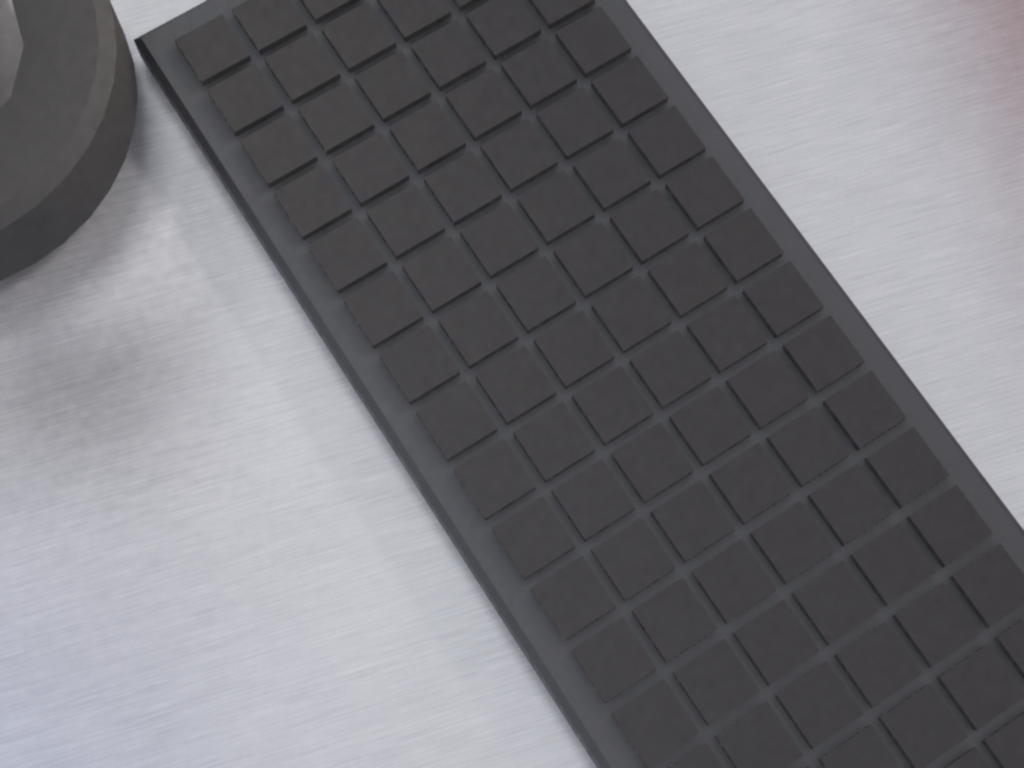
In the real scene, the spot at x=1020, y=351 and the spot at x=977, y=616 are separated by 8.3 cm, point to point.
The distance from the camera to the spot at x=537, y=106 is 44.7 cm.
The depth of the keyboard at pixel x=618, y=380 is 41.9 cm.
The spot at x=977, y=616 appears at a camera distance of 40.5 cm.
The z-distance from the camera to the spot at x=273, y=310 is 44.2 cm.
The distance from the camera to the spot at x=913, y=458 is 41.4 cm.
From where the picture was taken, the spot at x=563, y=676 is about 39.8 cm away.
